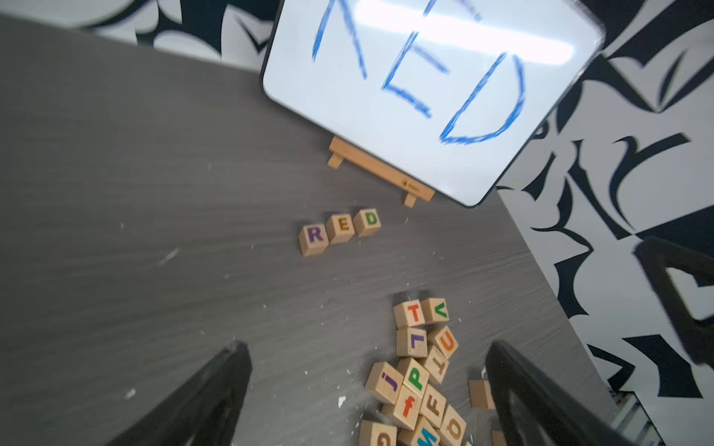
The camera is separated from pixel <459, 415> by 30.0 centimetres.
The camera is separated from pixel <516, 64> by 37.2 centimetres.
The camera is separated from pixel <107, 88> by 33.9 centimetres.
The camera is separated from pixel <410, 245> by 44.1 centimetres.
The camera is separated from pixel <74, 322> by 22.1 centimetres.
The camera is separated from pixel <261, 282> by 30.5 centimetres.
